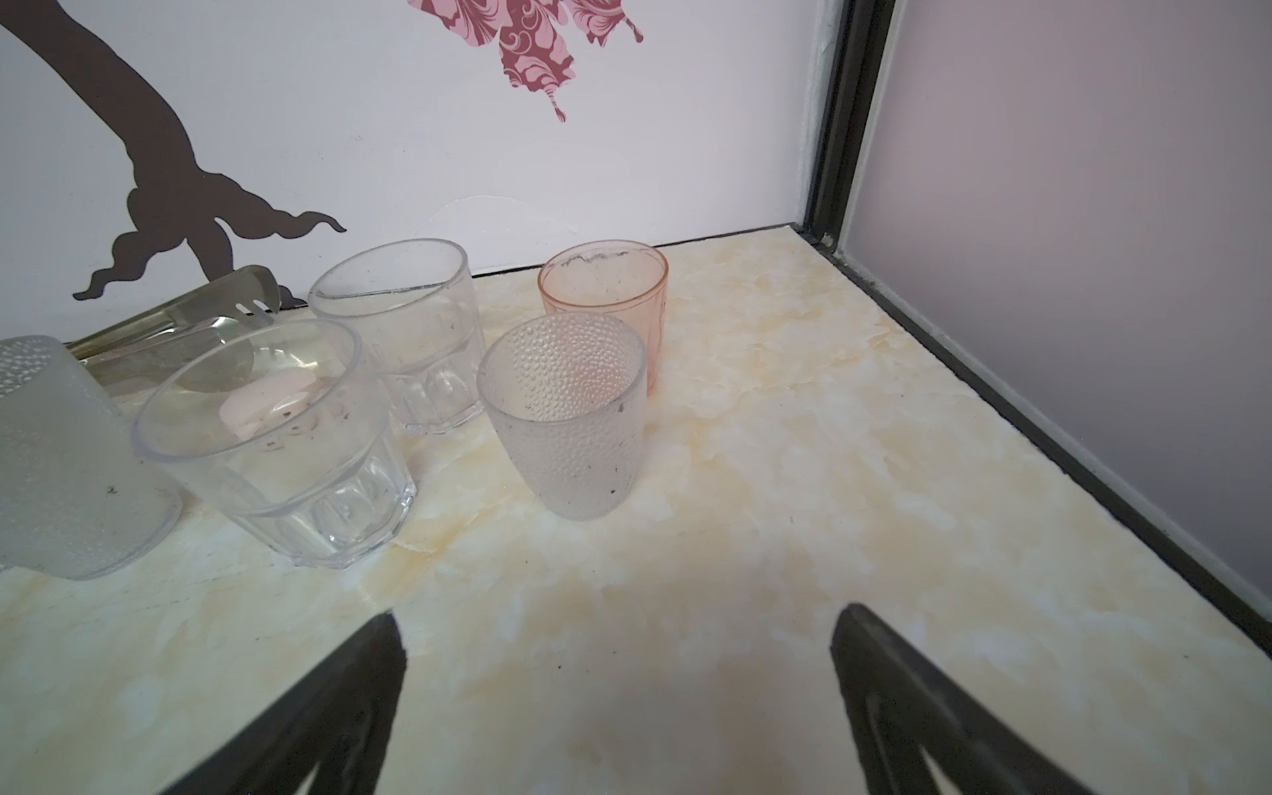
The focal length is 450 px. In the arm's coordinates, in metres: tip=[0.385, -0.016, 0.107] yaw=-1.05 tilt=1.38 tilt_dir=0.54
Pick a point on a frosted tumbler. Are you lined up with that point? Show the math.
Frosted tumbler: pixel (554, 440)
Where the gripper would land if lowered vertically: (641, 769)
Error right in the picture ≈ -0.026 m
Error up in the picture ≈ 0.079 m
Picture right, in the arm's axes = (cos(yaw), sin(yaw)) = (cos(-1.05), sin(-1.05)) = (0.498, -0.867)
Picture up, in the arm's axes = (-sin(yaw), cos(yaw)) = (0.867, 0.498)
Move = error right · picture right + error up · picture up = -0.026 · (0.498, -0.867) + 0.079 · (0.867, 0.498) = (0.056, 0.062) m
Target = tip + move = (0.385, -0.016) + (0.056, 0.062) = (0.441, 0.046) m
Distance to move = √(0.056² + 0.062²) = 0.084 m
Lined up (within 0.02 m)? 0.084 ≥ 0.02, so no
